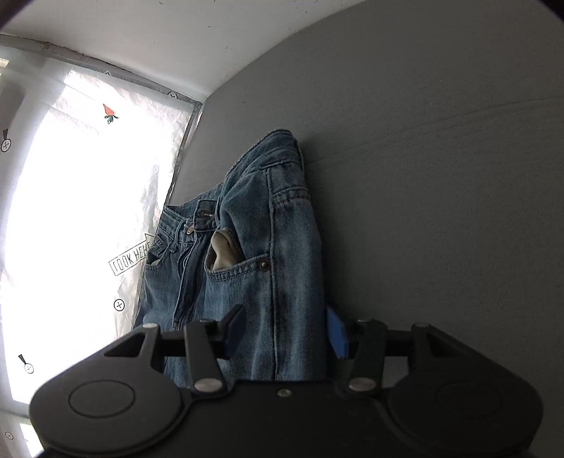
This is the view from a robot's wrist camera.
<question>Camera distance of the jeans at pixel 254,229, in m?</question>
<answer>0.184 meters</answer>
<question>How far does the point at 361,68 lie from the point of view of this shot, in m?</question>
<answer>0.200 meters</answer>
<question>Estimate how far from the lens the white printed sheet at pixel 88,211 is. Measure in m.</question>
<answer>0.439 meters</answer>
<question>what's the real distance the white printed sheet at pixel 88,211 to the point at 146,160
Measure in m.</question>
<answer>0.171 meters</answer>
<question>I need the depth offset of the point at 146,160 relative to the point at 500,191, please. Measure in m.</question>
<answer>0.395 meters</answer>
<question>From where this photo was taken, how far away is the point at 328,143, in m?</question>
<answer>0.210 meters</answer>
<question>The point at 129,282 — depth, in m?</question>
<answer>0.524 meters</answer>
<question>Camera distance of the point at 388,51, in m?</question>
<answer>0.179 meters</answer>
